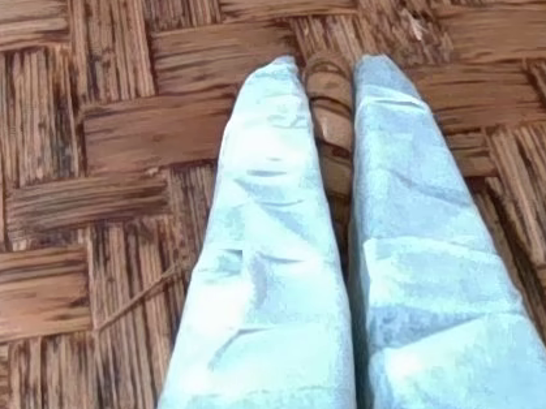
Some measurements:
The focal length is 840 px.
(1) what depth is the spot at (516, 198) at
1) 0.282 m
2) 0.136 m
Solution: 2
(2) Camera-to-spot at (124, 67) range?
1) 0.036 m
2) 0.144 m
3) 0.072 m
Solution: 2
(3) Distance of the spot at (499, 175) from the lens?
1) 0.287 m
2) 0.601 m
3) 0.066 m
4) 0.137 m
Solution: 4
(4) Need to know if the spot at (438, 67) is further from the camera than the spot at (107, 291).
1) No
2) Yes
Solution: 2
